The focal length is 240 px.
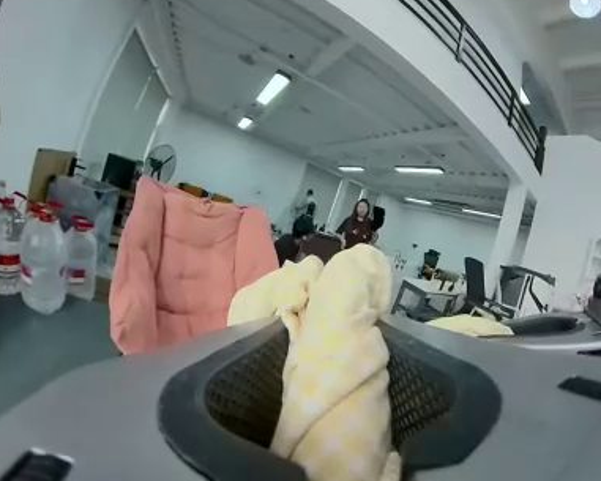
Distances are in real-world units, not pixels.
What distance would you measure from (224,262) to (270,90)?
271.6cm

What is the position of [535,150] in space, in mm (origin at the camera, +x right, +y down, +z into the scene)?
(4452, -1539, 3078)

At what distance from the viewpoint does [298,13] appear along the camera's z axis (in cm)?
158.6

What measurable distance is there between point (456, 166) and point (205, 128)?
18.776 ft

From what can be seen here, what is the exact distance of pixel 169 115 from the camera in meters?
4.825

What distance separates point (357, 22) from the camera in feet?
4.154

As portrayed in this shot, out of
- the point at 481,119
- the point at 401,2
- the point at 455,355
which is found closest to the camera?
the point at 455,355

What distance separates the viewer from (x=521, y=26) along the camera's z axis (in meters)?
1.825

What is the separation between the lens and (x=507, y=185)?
3.432m

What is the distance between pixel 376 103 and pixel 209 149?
13.646 ft

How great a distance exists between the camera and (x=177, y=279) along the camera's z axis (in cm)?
97.3

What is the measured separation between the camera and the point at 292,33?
1.932 meters

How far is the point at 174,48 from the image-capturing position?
2.740 metres

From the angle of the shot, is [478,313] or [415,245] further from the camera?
[415,245]

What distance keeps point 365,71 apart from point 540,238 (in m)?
4.131

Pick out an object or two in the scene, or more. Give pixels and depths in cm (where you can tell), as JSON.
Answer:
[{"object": "cloth", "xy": [330, 377]}, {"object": "chair", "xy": [190, 275], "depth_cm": 102.5}]

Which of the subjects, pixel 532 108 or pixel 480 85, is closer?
pixel 480 85

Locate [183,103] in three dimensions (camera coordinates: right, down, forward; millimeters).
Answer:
(-2863, -3150, 4843)
